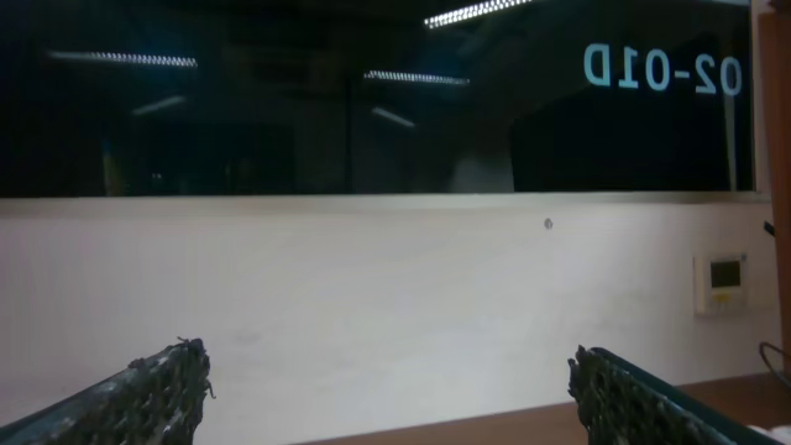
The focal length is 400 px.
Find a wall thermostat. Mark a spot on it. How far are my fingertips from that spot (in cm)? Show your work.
Where the fingertips would meet: at (392, 365), depth: about 9.5 cm
Wall thermostat: at (721, 270), depth: about 81.7 cm
Forward = object depth - fingertip depth = 81.7 - 9.5 = 72.2 cm
Right of the fingertips: about 66.9 cm
Down from the fingertips: about 6.3 cm
Distance = sqrt(forward^2 + right^2 + down^2) = sqrt(72.2^2 + 66.9^2 + 6.3^2) = 98.6 cm
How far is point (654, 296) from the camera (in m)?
0.790
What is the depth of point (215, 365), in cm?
59.4
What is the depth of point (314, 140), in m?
0.636
